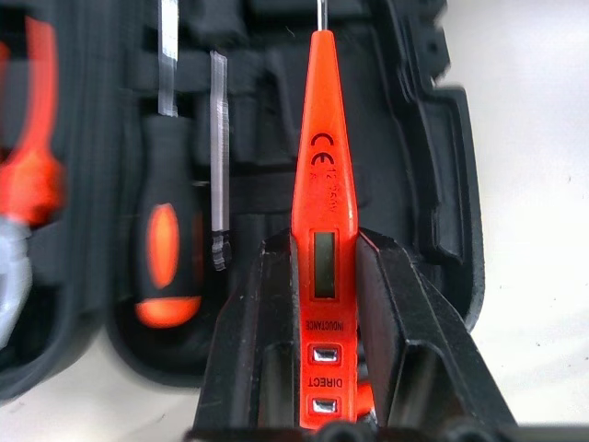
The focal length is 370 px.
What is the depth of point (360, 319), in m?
0.091
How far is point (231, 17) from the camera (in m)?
0.148
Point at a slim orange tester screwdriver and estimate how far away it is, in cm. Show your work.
Position in the image: (323, 183)
Opposite edges: (292, 214), (357, 214)
Size in pixels = 357 - 292 = 65 px
Real size ≈ 1.7 cm
Depth = focal length × real size / size in pixels = 370 × 1.7 / 65 = 9.7 cm
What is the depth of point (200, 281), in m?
0.133
